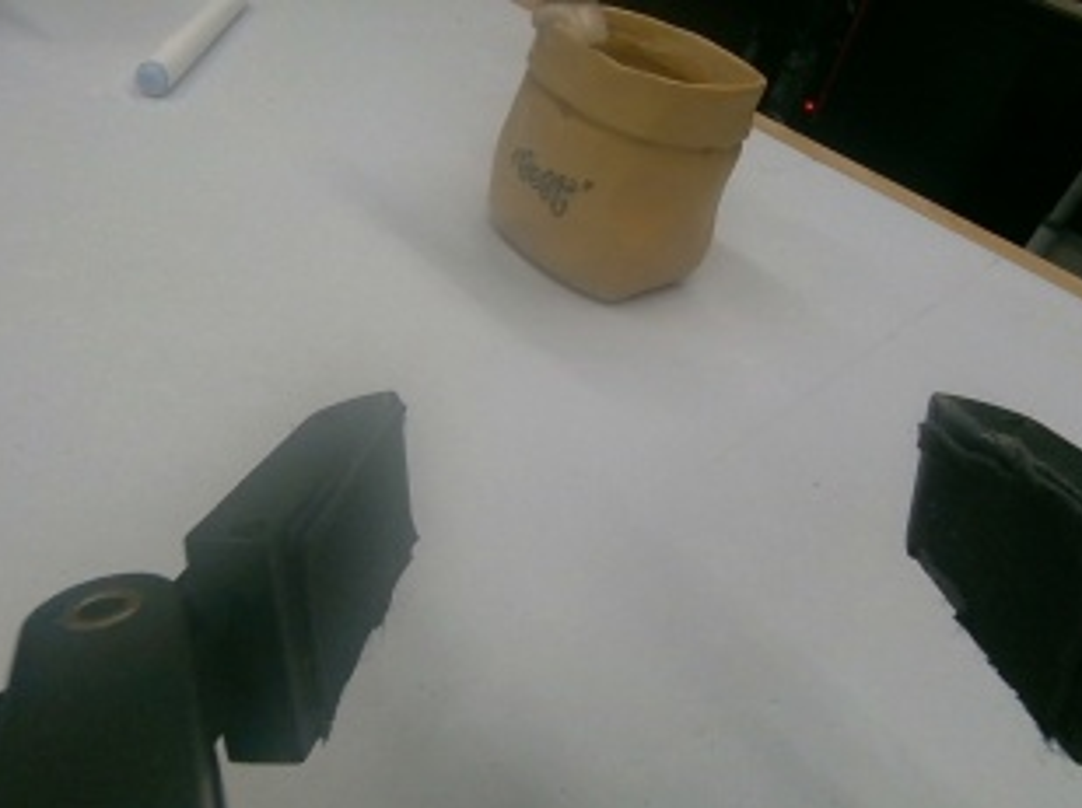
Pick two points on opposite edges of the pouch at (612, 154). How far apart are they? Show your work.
Actual size ≈ 7.7 cm
Edges: (505, 119), (721, 191)
Apparent size = √((721 - 505)² + (191 - 119)²) = 228 px
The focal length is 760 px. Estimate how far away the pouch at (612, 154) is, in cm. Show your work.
Depth = focal length · actual size / apparent size = 760 · 7.7 / 228 = 25.7 cm
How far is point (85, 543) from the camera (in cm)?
14.8
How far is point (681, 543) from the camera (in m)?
0.189
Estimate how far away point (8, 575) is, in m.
0.140
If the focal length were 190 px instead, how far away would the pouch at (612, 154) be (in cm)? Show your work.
Depth = focal length · actual size / apparent size = 190 · 7.7 / 228 = 6.4 cm
